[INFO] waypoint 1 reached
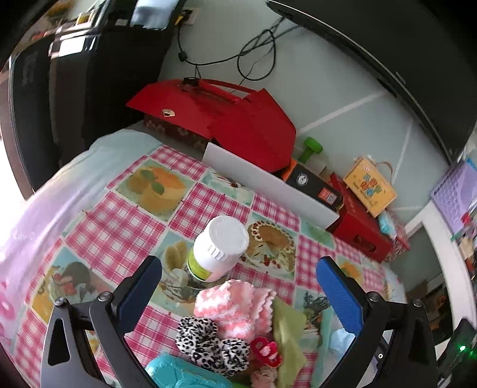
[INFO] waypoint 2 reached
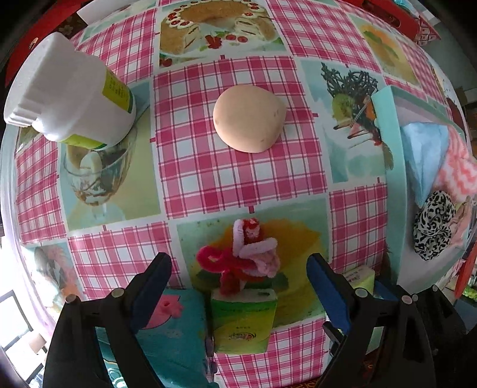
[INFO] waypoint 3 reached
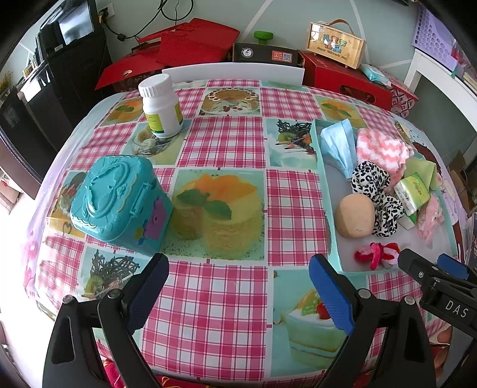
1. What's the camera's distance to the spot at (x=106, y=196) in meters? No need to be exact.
Roughly 0.12 metres from the viewpoint.
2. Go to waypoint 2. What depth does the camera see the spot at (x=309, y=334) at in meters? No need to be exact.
That's 0.14 metres.
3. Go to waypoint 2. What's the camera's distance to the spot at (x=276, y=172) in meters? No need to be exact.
About 0.13 metres from the camera.
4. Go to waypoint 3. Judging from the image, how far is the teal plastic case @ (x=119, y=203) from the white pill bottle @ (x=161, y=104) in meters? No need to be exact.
approx 0.18 metres
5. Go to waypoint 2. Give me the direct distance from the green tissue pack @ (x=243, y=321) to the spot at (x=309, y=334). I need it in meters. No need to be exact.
Around 0.09 metres.
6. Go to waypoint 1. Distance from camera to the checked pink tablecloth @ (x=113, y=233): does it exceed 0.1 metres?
Yes
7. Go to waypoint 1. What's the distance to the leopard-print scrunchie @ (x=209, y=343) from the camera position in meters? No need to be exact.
I'd estimate 0.17 metres.
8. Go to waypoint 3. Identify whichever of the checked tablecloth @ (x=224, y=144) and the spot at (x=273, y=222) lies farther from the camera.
My answer is the checked tablecloth @ (x=224, y=144).
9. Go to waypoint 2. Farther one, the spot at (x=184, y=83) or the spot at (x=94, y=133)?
The farther one is the spot at (x=184, y=83).
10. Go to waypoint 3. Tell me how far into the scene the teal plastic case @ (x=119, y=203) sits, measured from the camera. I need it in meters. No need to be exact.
Approximately 0.12 metres.
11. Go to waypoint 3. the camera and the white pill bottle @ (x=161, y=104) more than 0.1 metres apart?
Yes
